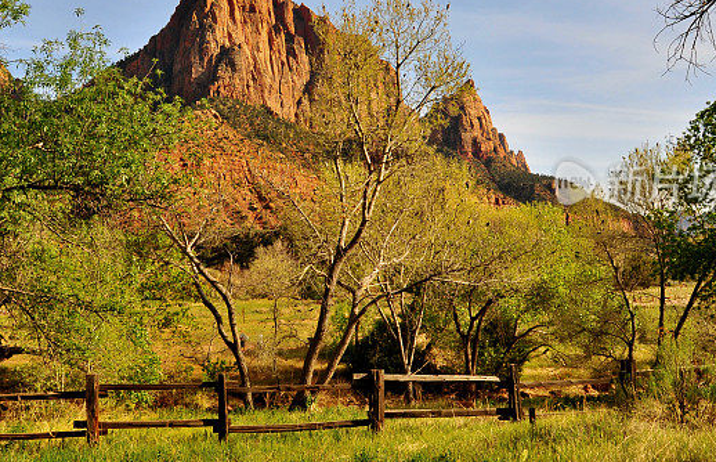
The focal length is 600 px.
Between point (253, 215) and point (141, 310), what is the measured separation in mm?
5062

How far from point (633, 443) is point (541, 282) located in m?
18.0

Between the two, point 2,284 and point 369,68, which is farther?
point 369,68

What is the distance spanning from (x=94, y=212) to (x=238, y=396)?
12981mm

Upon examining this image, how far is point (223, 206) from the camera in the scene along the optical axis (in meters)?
17.3

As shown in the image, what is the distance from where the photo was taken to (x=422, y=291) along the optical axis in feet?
74.7

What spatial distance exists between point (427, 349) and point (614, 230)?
9475 mm

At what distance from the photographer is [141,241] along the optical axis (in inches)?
676

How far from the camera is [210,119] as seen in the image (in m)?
12.9

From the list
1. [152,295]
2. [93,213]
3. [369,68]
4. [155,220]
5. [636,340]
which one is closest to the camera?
[93,213]

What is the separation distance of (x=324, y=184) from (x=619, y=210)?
1372 cm

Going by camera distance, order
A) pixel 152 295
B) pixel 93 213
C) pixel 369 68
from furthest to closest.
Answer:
pixel 152 295, pixel 369 68, pixel 93 213

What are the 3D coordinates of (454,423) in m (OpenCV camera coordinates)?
(1.88, 3.81, 12.61)

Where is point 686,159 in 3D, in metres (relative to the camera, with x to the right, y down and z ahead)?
(12.41, -2.77, 23.94)

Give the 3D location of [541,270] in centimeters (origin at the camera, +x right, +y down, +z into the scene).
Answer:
(691, 144, 2385)

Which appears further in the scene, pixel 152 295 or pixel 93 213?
pixel 152 295

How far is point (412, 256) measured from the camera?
19651 millimetres

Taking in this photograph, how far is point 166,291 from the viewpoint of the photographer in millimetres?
20428

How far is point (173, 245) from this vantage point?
1760 cm

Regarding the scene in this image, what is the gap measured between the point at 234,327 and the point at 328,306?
307 cm

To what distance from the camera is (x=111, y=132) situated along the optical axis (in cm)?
911

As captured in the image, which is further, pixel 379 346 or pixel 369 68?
pixel 379 346

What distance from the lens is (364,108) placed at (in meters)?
16.2
